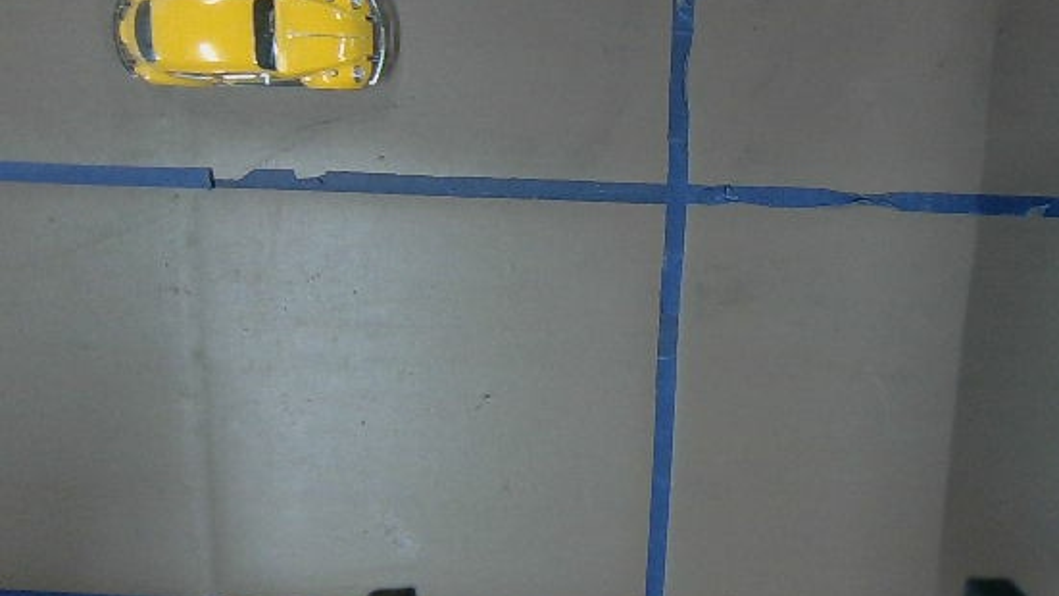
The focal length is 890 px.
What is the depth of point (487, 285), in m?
0.456
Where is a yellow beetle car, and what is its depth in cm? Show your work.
Location: (185, 33)
Opposite edges: (116, 33), (387, 37)
Size in pixels = √((387 − 116)² + (37 − 33)²) = 271 px
True size ≈ 12.6 cm
Depth = focal length × true size / size in pixels = 890 × 12.6 / 271 = 41.4 cm
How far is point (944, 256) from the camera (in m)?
0.448
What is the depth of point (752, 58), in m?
0.429
